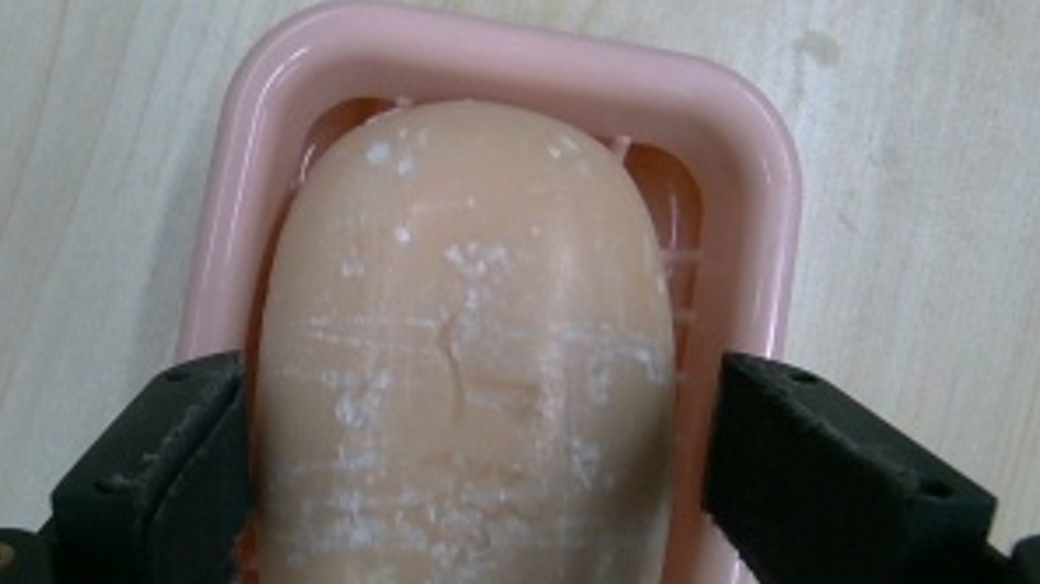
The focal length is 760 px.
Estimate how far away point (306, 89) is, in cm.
11.6
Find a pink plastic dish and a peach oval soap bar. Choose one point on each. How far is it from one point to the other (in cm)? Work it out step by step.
Pink plastic dish: pixel (758, 201), depth ~ 11.4 cm
Peach oval soap bar: pixel (467, 424), depth ~ 8.2 cm
Difference in the image plane ~ 5.5 cm
Depth difference = 11.4 - 8.2 = 3.2 cm
Straight-line distance = sqrt(difference in the image plane**2 + depth difference**2) = sqrt(5.5**2 + 3.2**2) = 6.4 cm
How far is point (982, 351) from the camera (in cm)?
14.3
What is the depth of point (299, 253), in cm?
8.8
